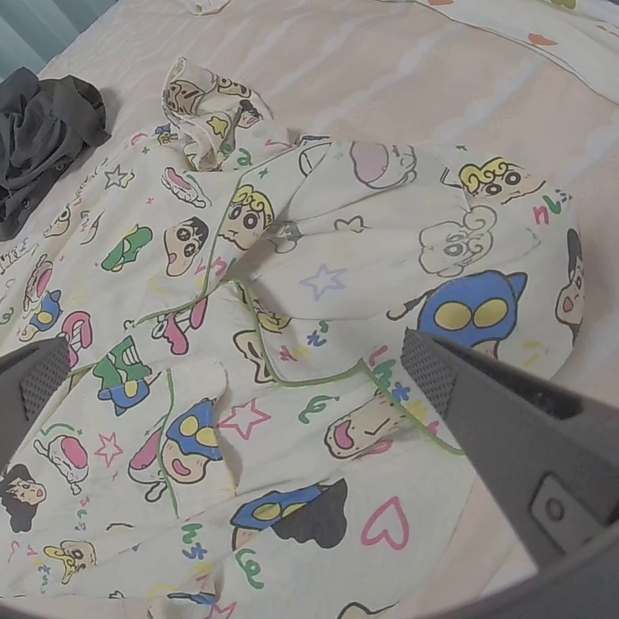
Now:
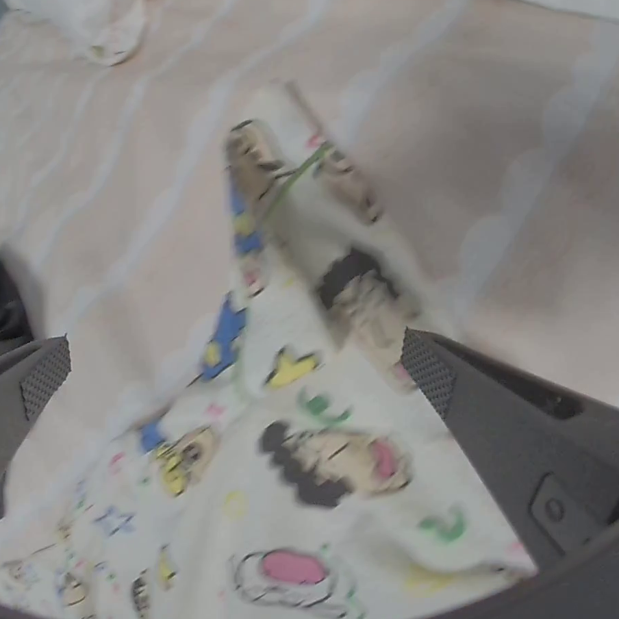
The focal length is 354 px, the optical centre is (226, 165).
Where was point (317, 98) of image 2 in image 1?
[278, 24]
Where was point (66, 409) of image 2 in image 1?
[110, 149]
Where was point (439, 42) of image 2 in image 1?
[331, 11]
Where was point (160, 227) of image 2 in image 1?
hidden
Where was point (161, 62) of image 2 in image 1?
[227, 15]
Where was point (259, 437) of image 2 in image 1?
[204, 120]
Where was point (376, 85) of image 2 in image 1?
[299, 21]
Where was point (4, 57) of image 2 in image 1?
[131, 7]
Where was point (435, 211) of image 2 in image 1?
[298, 55]
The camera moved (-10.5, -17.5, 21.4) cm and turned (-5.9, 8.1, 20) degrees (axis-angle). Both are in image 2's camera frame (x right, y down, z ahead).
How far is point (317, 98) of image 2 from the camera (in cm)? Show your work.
In image 1: (278, 24)
Lens distortion: too large to triangulate
Depth ≈ 16.7 cm
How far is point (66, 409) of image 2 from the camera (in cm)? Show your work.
In image 1: (110, 149)
Lens distortion: too large to triangulate
Depth ≈ 20.9 cm
